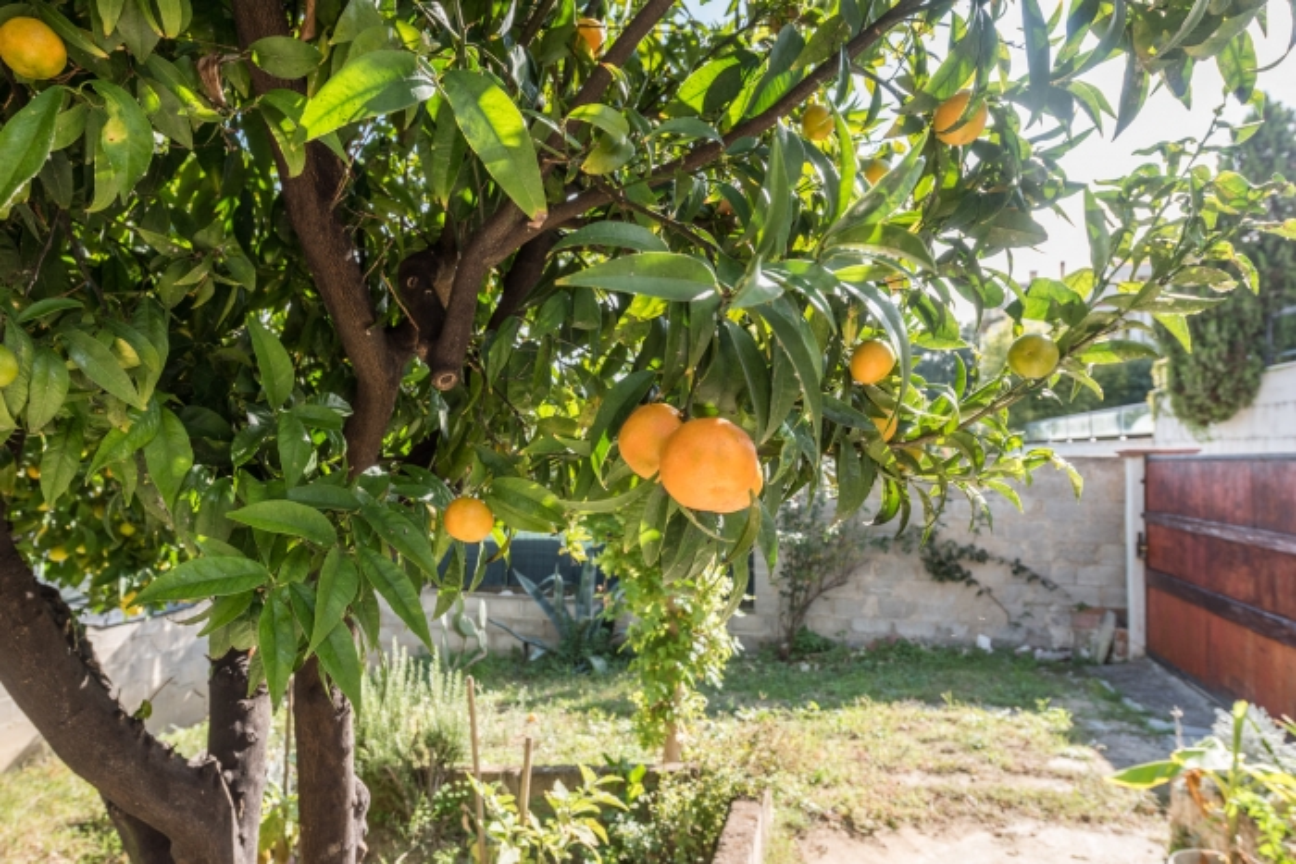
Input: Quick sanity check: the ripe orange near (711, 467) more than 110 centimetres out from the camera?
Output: no
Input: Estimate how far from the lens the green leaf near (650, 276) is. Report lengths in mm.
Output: 659 millimetres
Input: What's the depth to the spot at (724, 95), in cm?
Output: 91 centimetres
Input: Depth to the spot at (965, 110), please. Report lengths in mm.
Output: 864 millimetres
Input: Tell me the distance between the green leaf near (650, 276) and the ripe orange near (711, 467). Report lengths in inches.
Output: 5 inches
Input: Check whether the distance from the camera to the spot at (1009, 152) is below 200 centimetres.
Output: yes
